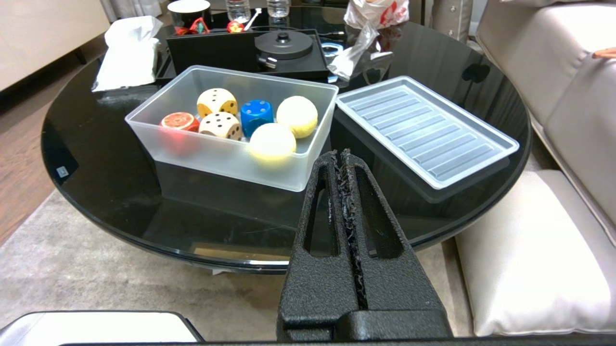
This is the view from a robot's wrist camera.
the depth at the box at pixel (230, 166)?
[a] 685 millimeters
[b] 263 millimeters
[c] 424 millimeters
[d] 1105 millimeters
[c]
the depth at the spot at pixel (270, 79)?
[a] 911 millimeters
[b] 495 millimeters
[b]
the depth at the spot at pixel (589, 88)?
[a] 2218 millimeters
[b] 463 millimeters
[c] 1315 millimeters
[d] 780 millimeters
[d]
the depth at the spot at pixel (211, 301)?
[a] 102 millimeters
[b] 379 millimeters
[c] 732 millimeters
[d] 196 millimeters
[c]
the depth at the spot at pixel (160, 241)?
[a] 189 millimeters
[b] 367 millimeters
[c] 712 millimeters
[b]
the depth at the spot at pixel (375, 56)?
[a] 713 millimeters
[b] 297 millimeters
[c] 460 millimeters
[a]
